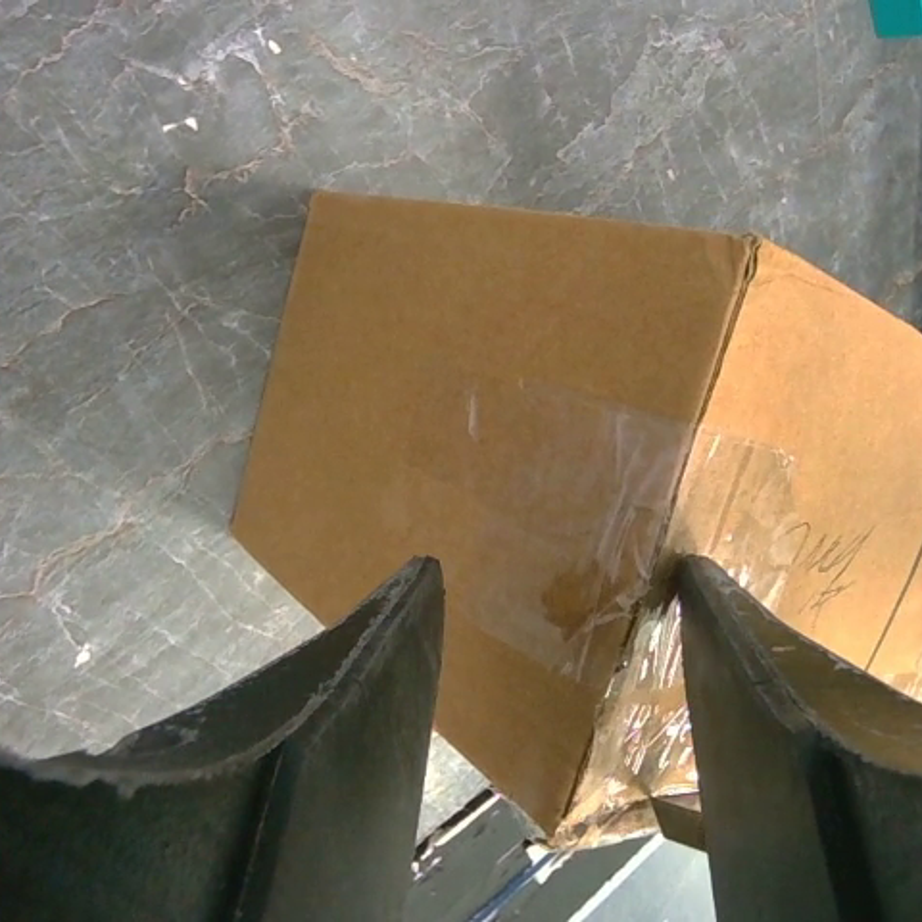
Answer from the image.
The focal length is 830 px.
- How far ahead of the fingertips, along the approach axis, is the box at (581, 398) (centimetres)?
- The forward offset of the box at (581, 398) from the gripper's fingertips along the approach axis is 2.7 centimetres.
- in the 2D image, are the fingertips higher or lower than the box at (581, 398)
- In the 2D image, the fingertips appear lower than the box at (581, 398).
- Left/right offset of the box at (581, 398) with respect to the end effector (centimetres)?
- For the fingers to line up with the box at (581, 398), the hand should shift 0.4 centimetres to the right.
